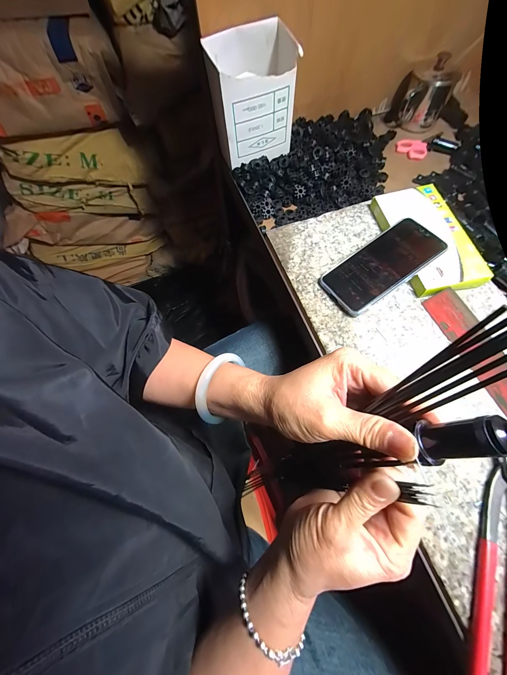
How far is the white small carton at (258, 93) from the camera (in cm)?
41.1
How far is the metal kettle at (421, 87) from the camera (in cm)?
49.5
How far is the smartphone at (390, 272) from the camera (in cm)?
34.6
